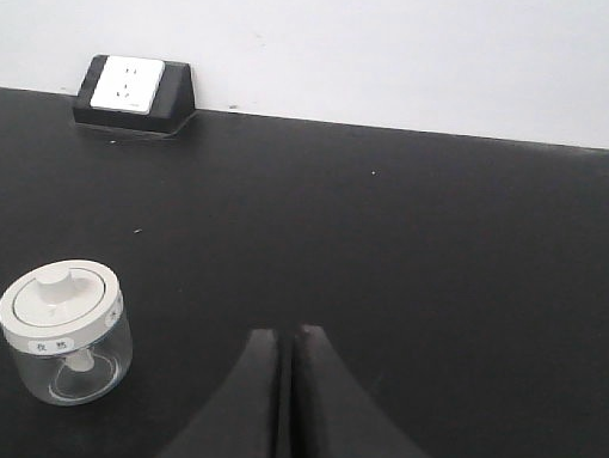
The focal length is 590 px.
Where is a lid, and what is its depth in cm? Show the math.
Pixel: (59, 309)
Endpoints: (49, 264), (71, 351)
Apparent span = √((71 − 49)² + (351 − 264)²) = 90 px
Real span ≈ 6.3 cm
Depth = focal length × real span / apparent span = 590 × 6.3 / 90 = 41.3 cm
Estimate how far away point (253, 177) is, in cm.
71.8
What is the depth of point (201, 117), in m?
0.864
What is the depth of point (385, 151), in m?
0.773
